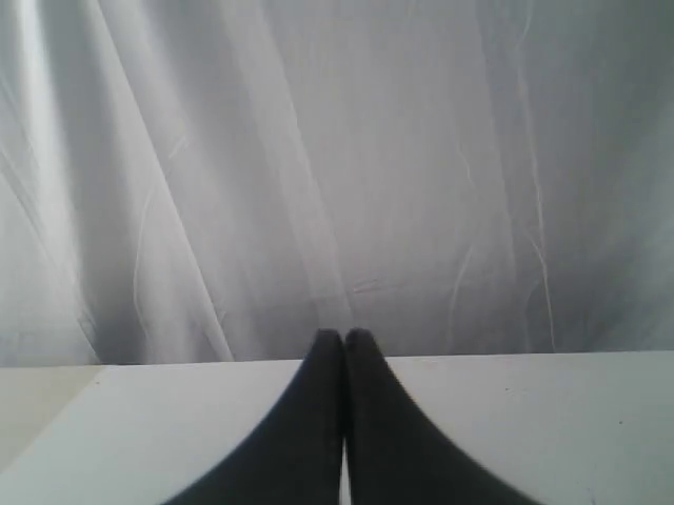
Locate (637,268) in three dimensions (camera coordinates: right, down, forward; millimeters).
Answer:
(431, 58, 749)

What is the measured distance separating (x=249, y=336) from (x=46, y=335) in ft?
1.377

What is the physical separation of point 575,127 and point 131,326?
0.822 meters

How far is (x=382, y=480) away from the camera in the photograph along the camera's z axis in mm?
63

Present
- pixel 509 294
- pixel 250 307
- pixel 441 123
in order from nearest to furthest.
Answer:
1. pixel 441 123
2. pixel 509 294
3. pixel 250 307

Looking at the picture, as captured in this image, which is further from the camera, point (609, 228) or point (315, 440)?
point (609, 228)

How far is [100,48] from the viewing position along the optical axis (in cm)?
76.6

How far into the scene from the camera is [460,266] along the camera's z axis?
2.633 ft

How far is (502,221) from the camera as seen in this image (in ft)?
2.498

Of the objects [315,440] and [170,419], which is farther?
[170,419]

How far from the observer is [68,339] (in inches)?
40.10

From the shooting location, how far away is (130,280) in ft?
3.086

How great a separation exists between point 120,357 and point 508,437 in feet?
2.425

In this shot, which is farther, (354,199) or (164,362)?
(164,362)

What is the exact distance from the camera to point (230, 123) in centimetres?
77.5

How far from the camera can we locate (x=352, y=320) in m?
0.879

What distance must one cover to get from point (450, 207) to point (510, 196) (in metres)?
0.085

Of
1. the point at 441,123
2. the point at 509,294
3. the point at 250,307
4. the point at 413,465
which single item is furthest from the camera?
the point at 250,307

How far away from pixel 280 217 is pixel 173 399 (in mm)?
316

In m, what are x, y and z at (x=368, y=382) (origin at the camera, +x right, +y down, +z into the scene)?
(0.006, 0.027, 0.090)

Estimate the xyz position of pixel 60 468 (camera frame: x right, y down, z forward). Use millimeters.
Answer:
(-352, 307, 670)

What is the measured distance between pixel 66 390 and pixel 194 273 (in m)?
0.268

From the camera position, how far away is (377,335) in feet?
2.889
